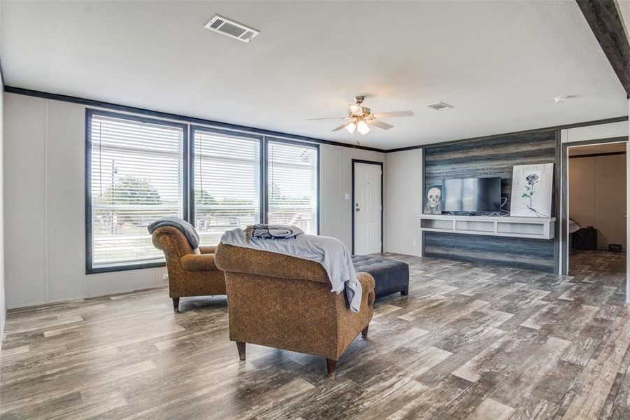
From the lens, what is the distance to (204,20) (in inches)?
98.7

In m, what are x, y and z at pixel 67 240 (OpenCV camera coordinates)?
(-3.07, 0.38, 4.27)

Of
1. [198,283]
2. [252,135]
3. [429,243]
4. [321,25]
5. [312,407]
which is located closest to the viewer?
[312,407]

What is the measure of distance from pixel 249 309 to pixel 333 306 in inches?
25.4

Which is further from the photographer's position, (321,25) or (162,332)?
(162,332)

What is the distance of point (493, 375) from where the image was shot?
2.38 metres

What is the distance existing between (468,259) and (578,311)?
3170mm

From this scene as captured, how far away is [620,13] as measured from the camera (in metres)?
2.31

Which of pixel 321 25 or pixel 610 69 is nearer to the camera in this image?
pixel 321 25

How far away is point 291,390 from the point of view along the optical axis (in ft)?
7.23

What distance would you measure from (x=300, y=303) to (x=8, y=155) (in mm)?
3928

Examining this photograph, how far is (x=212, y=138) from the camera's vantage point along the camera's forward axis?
548 cm

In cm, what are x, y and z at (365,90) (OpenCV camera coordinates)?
(58, -137, 397)

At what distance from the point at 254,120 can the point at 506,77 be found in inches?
136

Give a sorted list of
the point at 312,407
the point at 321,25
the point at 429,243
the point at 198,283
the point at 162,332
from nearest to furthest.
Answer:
the point at 312,407 → the point at 321,25 → the point at 162,332 → the point at 198,283 → the point at 429,243

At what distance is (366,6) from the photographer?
90.6 inches

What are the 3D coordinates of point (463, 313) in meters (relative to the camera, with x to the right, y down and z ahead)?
(1.61, 1.12, 3.71)

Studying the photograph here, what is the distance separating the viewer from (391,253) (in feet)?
27.0

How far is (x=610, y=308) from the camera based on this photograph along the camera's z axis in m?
3.88

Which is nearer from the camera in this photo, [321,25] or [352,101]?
[321,25]

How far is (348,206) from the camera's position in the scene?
7508 millimetres

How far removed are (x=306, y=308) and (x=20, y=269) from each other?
3717 mm

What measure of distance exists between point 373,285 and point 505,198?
4784mm
